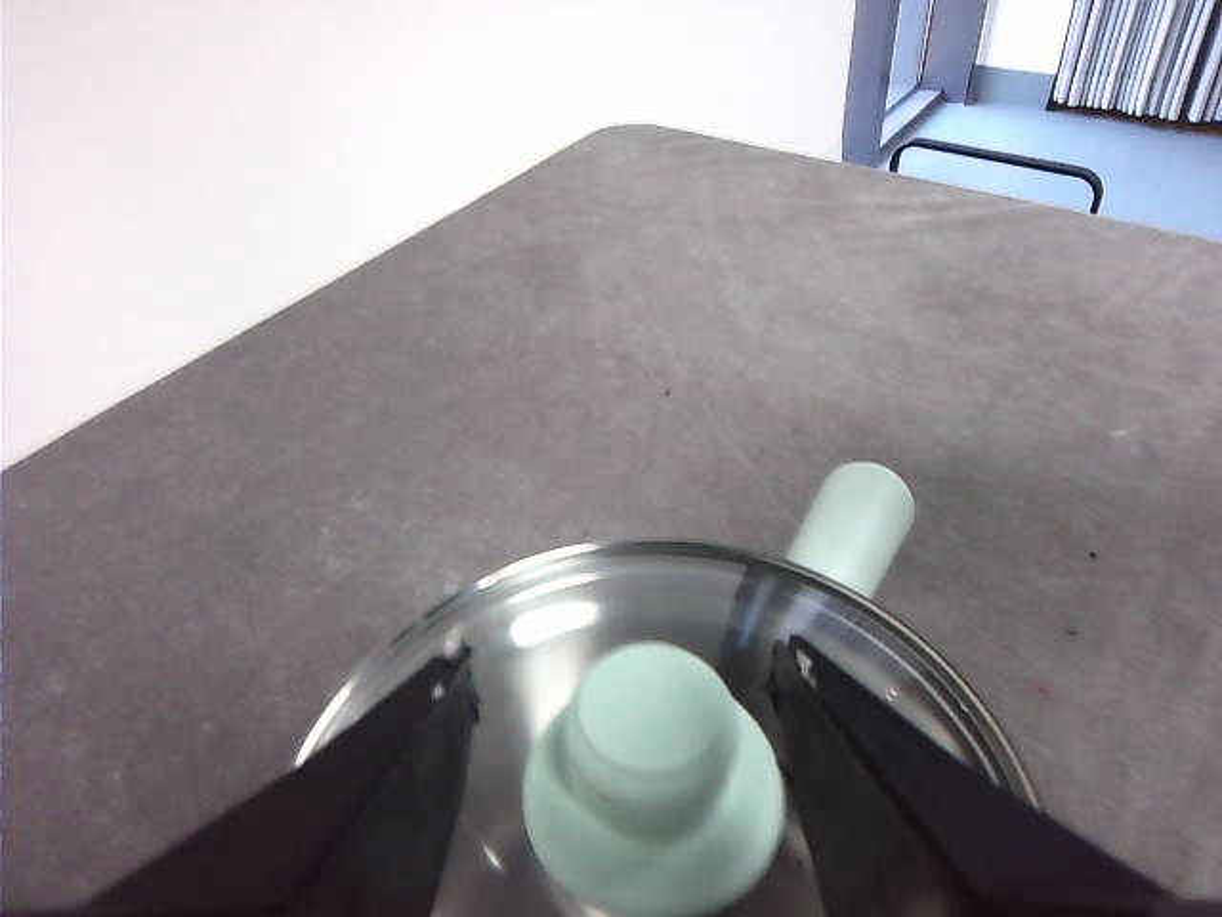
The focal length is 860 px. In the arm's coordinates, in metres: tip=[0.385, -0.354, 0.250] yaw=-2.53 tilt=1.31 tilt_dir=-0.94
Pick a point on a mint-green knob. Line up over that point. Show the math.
Mint-green knob: at (652, 788)
Spot straight below the gripper: (656, 839)
Gap right in the picture ~ 0.001 m
Gap up in the picture ~ 0.004 m
Picture right, in the arm's axes = (cos(yaw), sin(yaw)) = (cos(-2.53), sin(-2.53)) = (-0.819, -0.574)
Picture up, in the arm's axes = (-sin(yaw), cos(yaw)) = (0.574, -0.819)
Move = gap right * picture right + gap up * picture up = 0.001 * (-0.819, -0.574) + 0.004 * (0.574, -0.819) = (0.001, -0.004) m
Target = tip + move = (0.385, -0.354) + (0.001, -0.004) = (0.386, -0.358) m
Distance to move = sqrt(0.001**2 + (-0.004)**2) = 0.004 m
Lined up before moving (within 0.02 m)? 0.004 < 0.02, so yes
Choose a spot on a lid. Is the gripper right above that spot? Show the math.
Lid: at (537, 621)
Spot straight below the gripper: (656, 839)
Gap right in the picture ~ -0.030 m
Gap up in the picture ~ 0.077 m
Picture right, in the arm's axes = (cos(yaw), sin(yaw)) = (cos(-2.53), sin(-2.53)) = (-0.819, -0.574)
Picture up, in the arm's axes = (-sin(yaw), cos(yaw)) = (0.574, -0.819)
Move = gap right * picture right + gap up * picture up = -0.030 * (-0.819, -0.574) + 0.077 * (0.574, -0.819) = (0.069, -0.046) m
Target = tip + move = (0.385, -0.354) + (0.069, -0.046) = (0.454, -0.400) m
Distance to move = sqrt(0.069**2 + (-0.046)**2) = 0.083 m
Lined up (within 0.02 m)? 0.083 >= 0.02, so no
